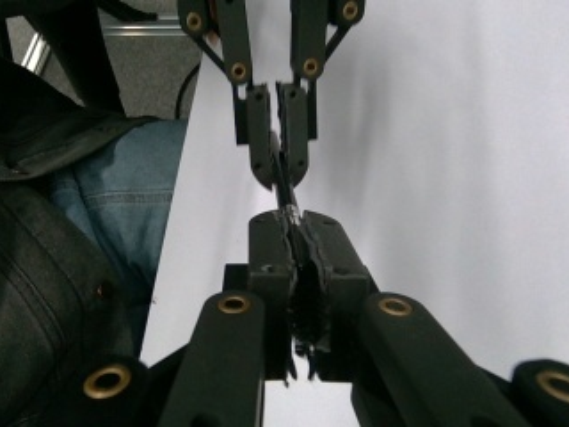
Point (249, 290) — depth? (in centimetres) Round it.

Estimated at 8 centimetres.

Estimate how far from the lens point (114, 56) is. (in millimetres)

Roughly 1107 millimetres.

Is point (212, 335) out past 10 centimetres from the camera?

No.

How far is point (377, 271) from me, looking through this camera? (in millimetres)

214 millimetres from the camera.

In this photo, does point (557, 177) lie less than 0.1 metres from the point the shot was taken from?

No.

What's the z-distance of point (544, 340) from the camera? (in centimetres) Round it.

It's about 20 centimetres away.

